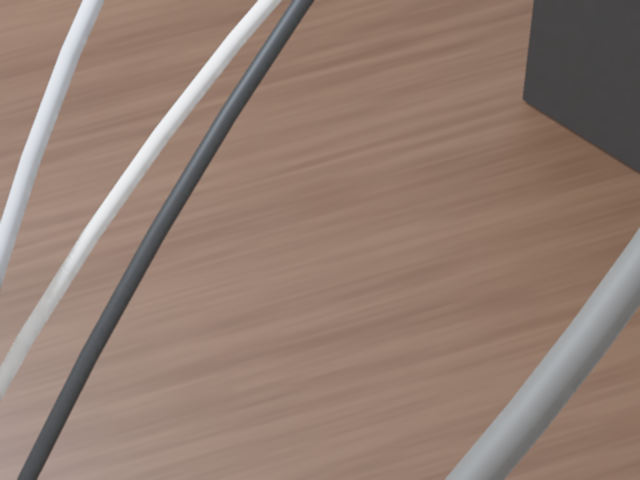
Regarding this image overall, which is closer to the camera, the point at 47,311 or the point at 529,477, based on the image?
the point at 47,311

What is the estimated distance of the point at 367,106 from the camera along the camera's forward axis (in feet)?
2.81

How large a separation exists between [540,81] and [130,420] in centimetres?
19.1

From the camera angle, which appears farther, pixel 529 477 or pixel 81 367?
pixel 529 477

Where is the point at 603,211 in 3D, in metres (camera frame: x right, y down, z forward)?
(0.100, -0.010, 0.831)

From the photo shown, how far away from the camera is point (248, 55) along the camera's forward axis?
86.9cm

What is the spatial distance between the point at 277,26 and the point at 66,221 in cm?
32.5

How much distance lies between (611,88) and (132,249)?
0.17m

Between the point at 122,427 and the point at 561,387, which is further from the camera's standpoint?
the point at 122,427

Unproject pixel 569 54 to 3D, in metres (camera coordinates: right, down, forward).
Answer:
(0.086, -0.064, 0.816)

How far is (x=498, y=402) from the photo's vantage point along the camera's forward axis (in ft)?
2.59

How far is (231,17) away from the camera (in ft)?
2.88

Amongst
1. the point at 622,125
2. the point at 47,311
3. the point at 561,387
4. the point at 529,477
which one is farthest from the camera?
the point at 622,125

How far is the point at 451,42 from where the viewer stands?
872 mm

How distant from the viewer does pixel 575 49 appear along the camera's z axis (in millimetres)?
811

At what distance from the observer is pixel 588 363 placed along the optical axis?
0.60 m

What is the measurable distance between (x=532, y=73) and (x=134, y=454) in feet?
0.65

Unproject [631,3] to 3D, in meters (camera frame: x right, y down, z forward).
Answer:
(0.102, -0.077, 0.772)

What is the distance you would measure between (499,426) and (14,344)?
127mm

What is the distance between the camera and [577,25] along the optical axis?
0.80m

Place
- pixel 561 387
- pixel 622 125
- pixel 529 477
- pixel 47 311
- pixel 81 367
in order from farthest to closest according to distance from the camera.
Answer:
pixel 622 125
pixel 529 477
pixel 561 387
pixel 47 311
pixel 81 367

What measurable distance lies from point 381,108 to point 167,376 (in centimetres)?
13.4

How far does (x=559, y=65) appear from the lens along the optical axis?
825 millimetres
